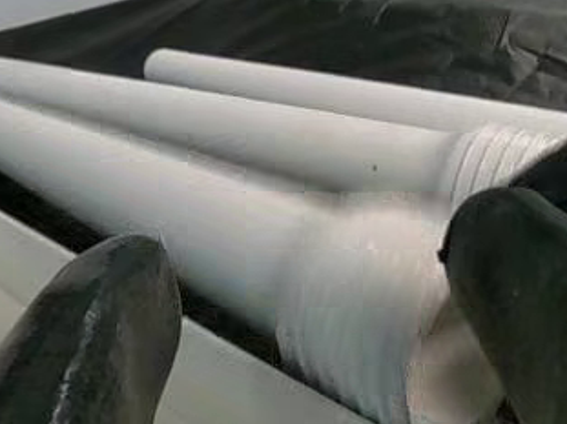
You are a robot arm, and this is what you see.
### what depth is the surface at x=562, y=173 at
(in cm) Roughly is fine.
Estimated at 12 cm.

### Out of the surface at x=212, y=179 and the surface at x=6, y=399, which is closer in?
The surface at x=6, y=399, by the look of it.

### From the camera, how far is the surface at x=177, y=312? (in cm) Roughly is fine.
Roughly 10 cm.

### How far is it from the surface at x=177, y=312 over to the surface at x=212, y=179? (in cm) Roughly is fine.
My estimate is 9 cm.

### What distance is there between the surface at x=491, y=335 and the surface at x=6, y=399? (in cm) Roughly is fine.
Close to 6 cm.

